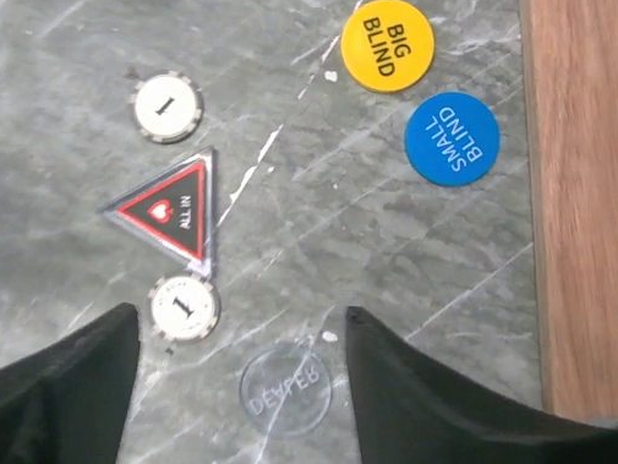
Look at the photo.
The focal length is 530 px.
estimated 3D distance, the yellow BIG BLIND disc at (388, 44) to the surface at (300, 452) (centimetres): 22.7
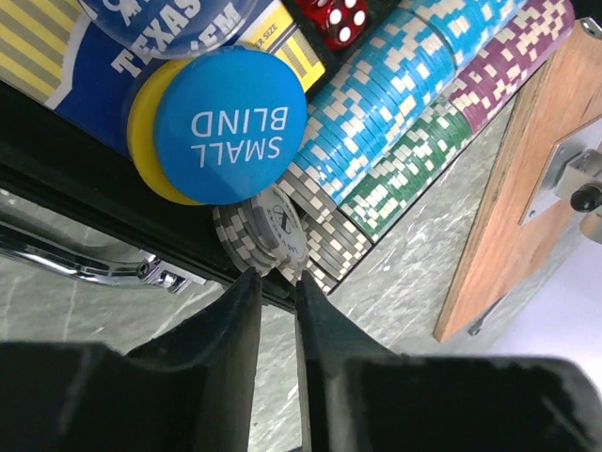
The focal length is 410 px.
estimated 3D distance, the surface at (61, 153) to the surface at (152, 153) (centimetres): 2.4
